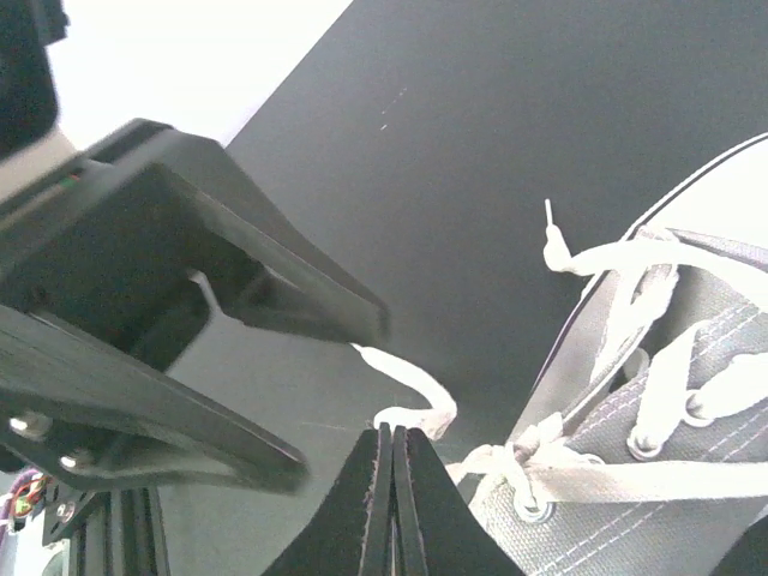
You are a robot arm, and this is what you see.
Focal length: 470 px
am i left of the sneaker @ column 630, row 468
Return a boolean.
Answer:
true
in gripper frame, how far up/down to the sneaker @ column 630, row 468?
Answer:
The gripper should go 0.9 inches down.
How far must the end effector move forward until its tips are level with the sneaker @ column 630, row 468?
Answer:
That'd be 0.7 inches.
